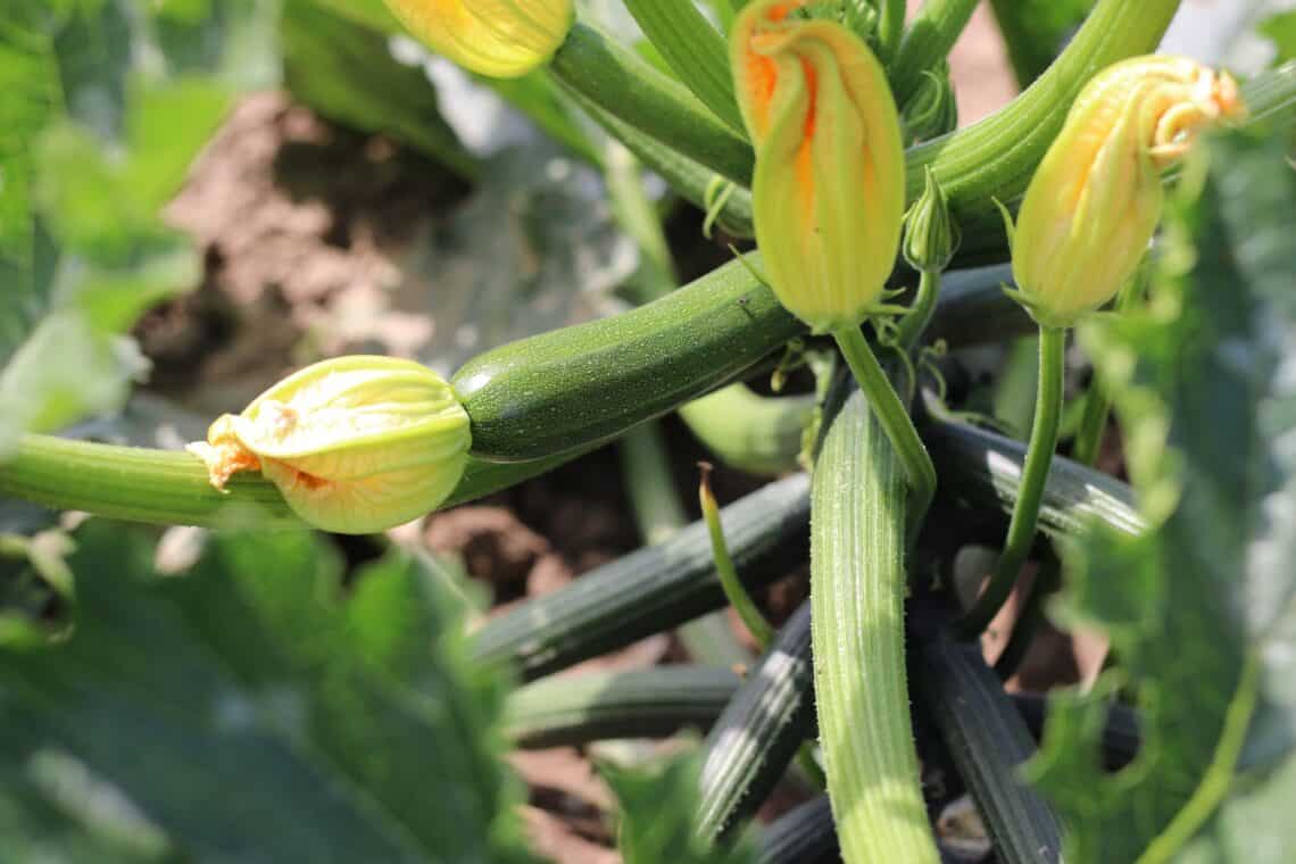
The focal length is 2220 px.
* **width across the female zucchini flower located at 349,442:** 5.6 centimeters.
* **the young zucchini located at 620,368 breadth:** 3.7 centimeters.
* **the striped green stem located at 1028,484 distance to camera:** 71.4 centimeters.
